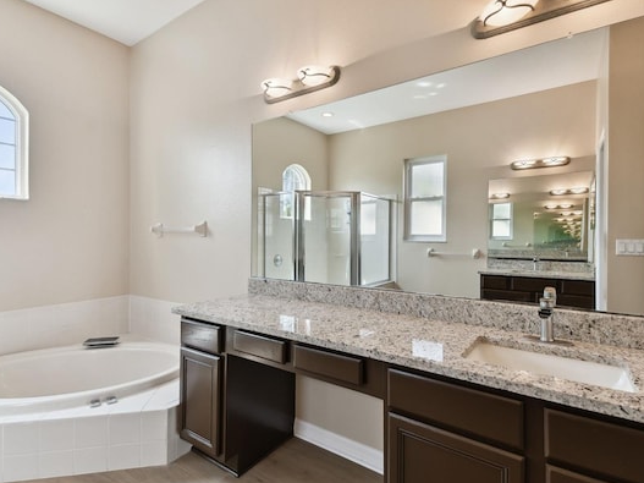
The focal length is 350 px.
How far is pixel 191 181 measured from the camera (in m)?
2.79

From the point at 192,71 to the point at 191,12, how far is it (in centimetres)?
46

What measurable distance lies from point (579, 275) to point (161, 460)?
231cm

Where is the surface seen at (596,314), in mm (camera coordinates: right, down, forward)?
(1048, 279, 1304)

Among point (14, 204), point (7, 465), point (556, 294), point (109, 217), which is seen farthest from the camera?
point (109, 217)

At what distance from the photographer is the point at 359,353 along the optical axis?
1.26 metres

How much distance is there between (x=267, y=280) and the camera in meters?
2.32

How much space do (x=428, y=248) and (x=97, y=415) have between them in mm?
1992

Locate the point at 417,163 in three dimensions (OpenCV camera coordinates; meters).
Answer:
(0.50, -0.41, 1.79)

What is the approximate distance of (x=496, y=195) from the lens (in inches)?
62.6

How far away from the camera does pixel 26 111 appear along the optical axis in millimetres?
2704

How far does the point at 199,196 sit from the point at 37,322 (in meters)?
1.63

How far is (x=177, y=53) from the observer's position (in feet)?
9.47

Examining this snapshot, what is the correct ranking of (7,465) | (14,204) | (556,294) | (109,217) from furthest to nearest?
(109,217) → (14,204) → (7,465) → (556,294)

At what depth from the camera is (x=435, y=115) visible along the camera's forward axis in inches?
68.2

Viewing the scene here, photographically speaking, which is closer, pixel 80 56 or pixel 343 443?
pixel 343 443

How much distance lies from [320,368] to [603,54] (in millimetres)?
1650

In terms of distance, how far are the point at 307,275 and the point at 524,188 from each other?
4.19ft

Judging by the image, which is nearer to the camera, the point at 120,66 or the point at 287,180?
the point at 287,180

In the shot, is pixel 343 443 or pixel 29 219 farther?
pixel 29 219

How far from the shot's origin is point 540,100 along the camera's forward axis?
146cm

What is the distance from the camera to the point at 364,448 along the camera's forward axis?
6.50 feet

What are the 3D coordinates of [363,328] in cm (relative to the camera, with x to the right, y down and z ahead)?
(18, 38, 151)
